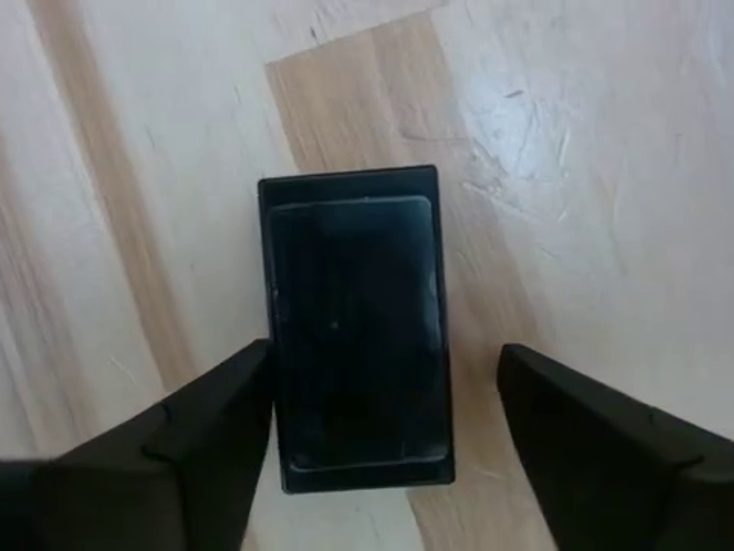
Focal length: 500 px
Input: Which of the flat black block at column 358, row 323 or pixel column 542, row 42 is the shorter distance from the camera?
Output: the flat black block at column 358, row 323
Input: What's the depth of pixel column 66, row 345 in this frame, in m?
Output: 0.10 m
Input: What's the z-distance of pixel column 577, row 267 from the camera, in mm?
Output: 107 mm
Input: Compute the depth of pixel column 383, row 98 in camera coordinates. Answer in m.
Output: 0.10 m
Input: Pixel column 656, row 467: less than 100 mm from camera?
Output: yep
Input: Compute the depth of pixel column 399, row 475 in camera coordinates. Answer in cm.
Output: 9 cm
